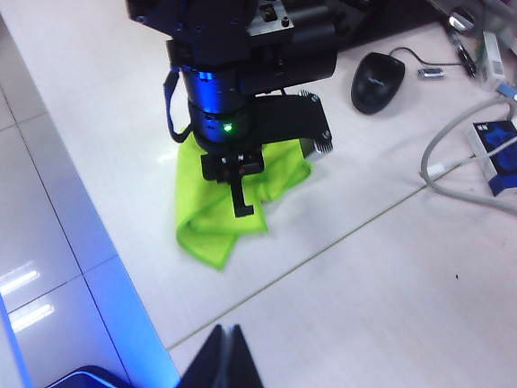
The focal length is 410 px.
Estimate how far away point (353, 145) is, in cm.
52.0
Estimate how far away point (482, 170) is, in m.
0.509
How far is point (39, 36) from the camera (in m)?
0.582
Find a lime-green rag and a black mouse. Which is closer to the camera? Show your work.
Lime-green rag: pixel (208, 230), depth: about 42.8 cm
Black mouse: pixel (380, 73), depth: about 54.4 cm
Depths: 42.8 < 54.4
Closer to the camera: lime-green rag
